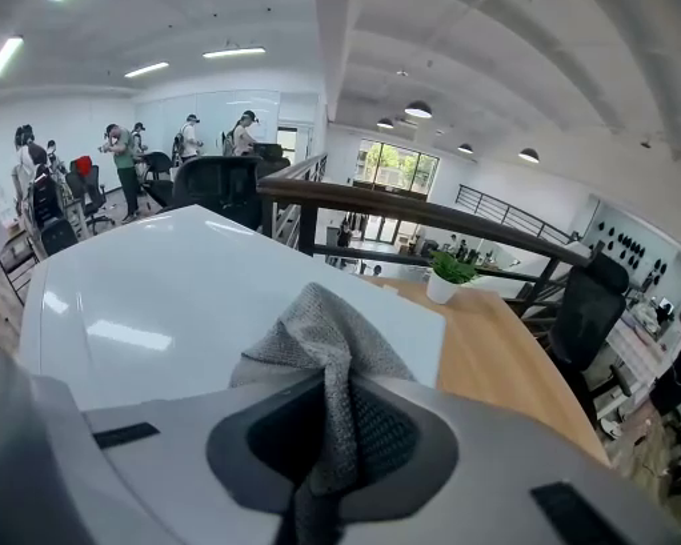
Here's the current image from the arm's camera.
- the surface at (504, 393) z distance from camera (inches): 15.2
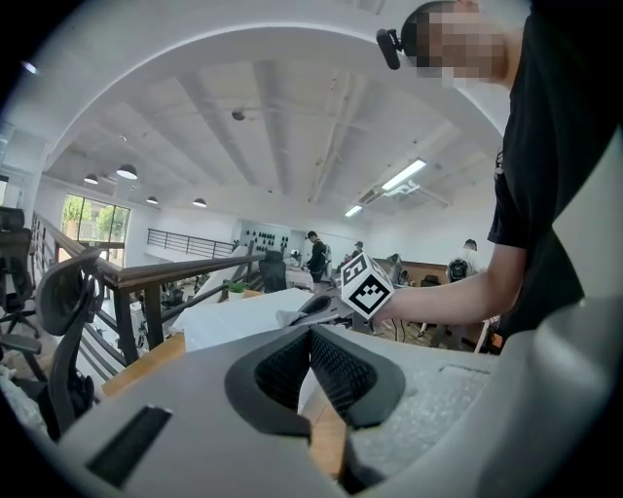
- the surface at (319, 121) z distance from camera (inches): 87.1
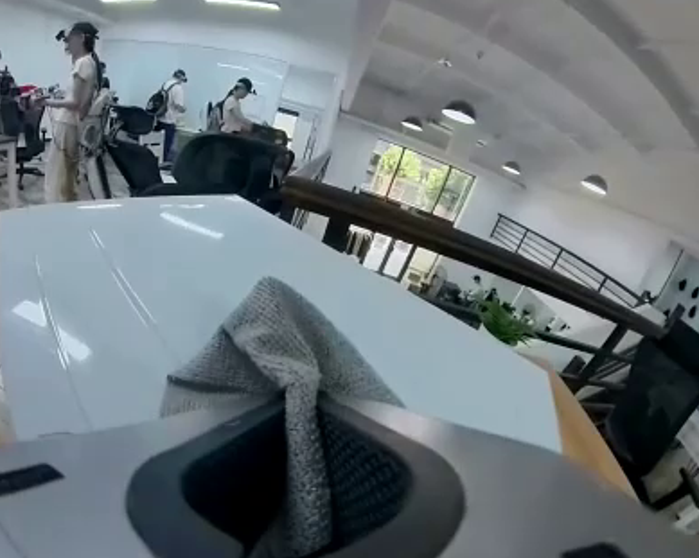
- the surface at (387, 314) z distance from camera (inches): 9.3
